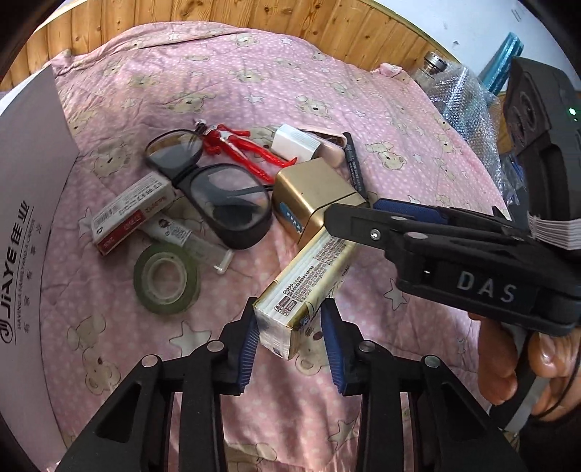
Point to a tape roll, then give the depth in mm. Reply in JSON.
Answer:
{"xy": [167, 277], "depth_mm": 136}

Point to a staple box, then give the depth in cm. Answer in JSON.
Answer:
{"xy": [130, 210], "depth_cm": 12.2}

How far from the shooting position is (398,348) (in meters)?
0.163

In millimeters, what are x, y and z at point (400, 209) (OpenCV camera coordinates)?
(81, -27, 147)

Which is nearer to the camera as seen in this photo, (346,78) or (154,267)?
(154,267)

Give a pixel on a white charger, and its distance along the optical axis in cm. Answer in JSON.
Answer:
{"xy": [293, 143], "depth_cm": 19.6}

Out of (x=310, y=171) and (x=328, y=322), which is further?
(x=310, y=171)

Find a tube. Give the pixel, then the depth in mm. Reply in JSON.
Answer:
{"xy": [181, 236], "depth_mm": 145}

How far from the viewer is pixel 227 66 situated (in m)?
0.283

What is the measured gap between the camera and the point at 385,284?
0.185 m

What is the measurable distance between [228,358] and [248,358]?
1.1 centimetres

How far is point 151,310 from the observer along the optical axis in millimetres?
121

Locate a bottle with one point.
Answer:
[434,63]

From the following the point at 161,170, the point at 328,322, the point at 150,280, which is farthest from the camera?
the point at 161,170

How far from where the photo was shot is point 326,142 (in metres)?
0.211

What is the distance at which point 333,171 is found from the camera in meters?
0.163

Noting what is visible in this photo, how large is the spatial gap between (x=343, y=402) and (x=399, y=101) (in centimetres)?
60.4

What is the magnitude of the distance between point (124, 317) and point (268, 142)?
0.210m

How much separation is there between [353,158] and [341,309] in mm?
165

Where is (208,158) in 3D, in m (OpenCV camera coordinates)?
(-0.077, -0.082, 0.188)

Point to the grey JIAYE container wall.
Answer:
(33,217)

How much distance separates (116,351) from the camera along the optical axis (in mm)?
100

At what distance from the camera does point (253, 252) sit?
0.165m
